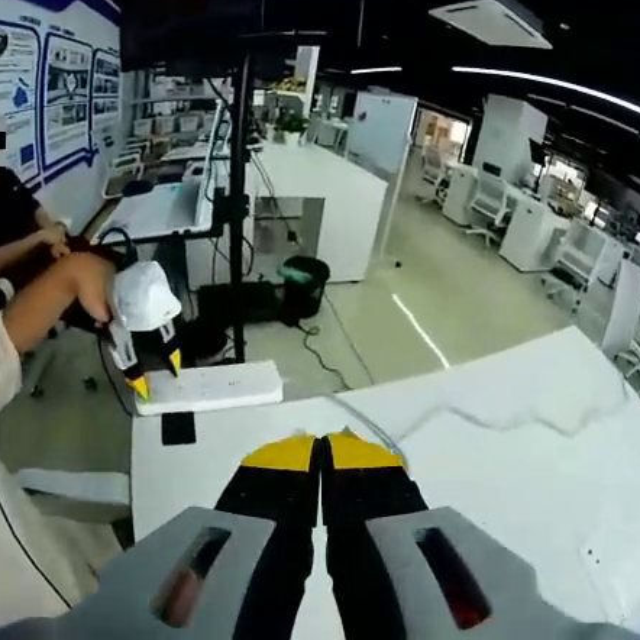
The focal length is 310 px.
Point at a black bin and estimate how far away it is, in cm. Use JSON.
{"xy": [307, 274], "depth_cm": 161.7}
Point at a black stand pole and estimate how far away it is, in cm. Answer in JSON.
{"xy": [242, 76], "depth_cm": 52.6}
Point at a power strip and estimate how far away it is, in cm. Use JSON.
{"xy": [216, 387], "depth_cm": 41.9}
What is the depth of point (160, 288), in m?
0.30
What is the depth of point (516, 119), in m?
3.82
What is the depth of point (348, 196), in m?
1.76
